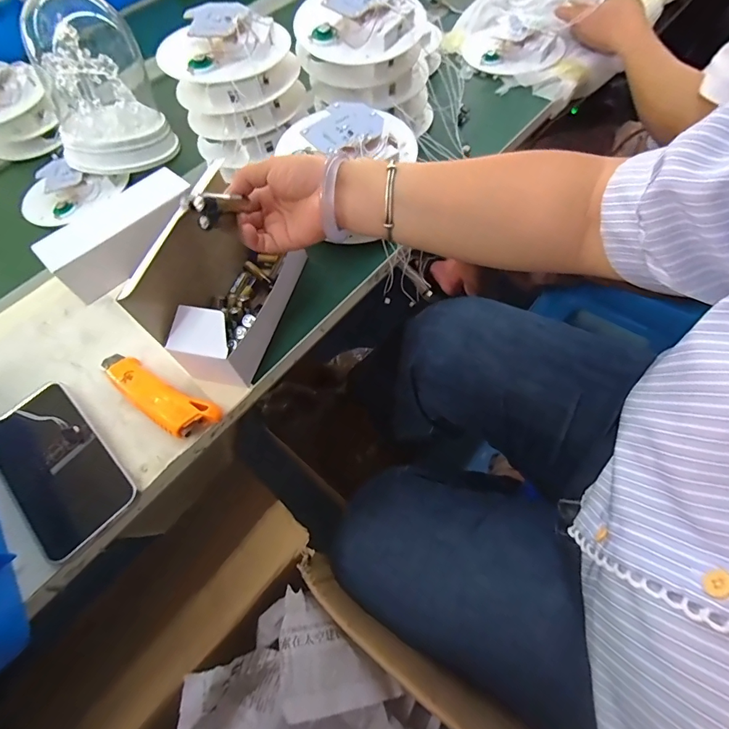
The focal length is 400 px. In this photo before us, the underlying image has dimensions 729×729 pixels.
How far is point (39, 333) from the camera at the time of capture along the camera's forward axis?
43.4 cm

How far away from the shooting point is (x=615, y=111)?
773mm

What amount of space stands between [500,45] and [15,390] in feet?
2.524

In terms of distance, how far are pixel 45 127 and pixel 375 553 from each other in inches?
30.54

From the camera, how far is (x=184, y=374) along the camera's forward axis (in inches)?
15.43

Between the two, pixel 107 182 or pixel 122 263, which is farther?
pixel 107 182

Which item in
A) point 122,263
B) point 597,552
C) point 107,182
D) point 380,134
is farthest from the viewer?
point 107,182

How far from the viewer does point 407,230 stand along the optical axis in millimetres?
330

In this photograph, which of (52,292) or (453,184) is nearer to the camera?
(453,184)

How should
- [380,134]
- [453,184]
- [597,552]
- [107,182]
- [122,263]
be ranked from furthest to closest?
[107,182]
[122,263]
[380,134]
[453,184]
[597,552]

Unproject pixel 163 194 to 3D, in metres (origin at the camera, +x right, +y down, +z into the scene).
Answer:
(-0.232, -0.195, 0.464)

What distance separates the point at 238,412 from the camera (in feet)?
1.258

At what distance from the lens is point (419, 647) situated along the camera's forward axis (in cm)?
43.3

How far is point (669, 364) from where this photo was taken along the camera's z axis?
0.228 meters

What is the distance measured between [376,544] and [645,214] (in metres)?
0.387

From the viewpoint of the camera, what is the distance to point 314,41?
455mm

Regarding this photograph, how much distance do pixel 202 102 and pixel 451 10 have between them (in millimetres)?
535

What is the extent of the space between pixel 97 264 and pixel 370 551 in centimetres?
43.4

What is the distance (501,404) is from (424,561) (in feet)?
0.610

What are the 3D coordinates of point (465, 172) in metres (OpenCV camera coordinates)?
(0.078, -0.148, 0.311)

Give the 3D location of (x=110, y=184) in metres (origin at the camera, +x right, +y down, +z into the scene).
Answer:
(-0.352, -0.249, 0.558)

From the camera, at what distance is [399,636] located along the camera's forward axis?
1.456 feet

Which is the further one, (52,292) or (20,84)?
(20,84)
